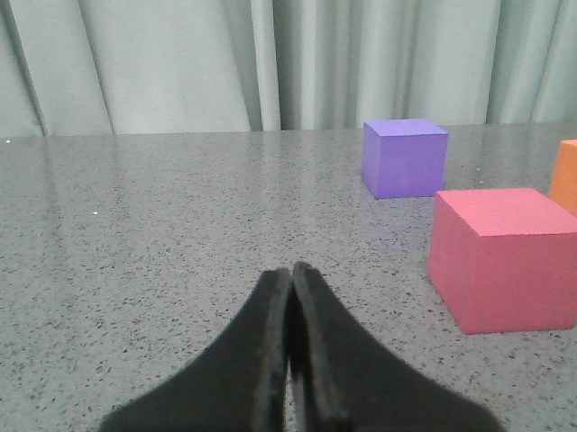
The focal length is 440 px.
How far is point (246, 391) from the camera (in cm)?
6.4
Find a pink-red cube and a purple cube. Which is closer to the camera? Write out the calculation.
Pink-red cube: at (505, 256), depth: about 21.6 cm
Purple cube: at (405, 157), depth: about 38.9 cm
Depths: 21.6 < 38.9
Closer to the camera: pink-red cube
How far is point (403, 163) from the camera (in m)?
0.391
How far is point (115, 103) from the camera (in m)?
0.619
